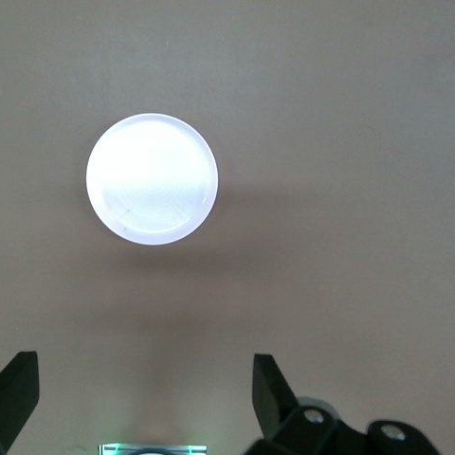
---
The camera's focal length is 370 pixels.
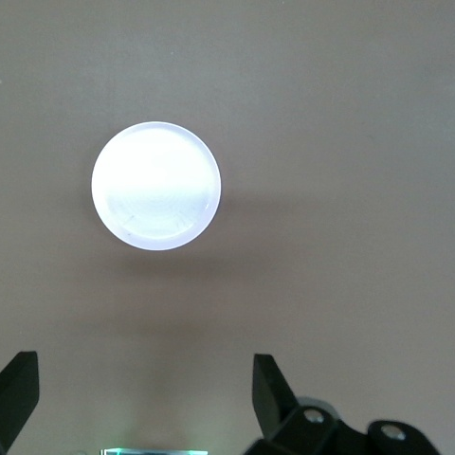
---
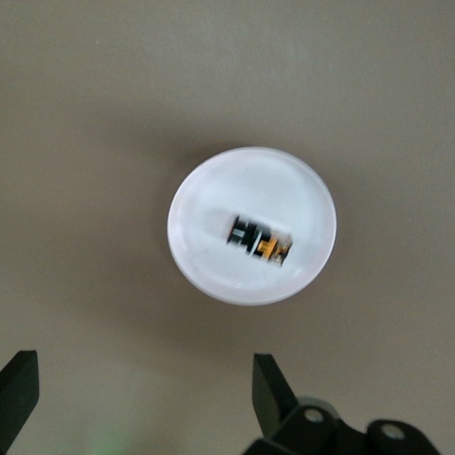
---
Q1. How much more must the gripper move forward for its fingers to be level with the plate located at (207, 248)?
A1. 27.7 centimeters.

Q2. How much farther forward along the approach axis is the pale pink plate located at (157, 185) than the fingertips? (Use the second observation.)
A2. 38.5 centimeters.

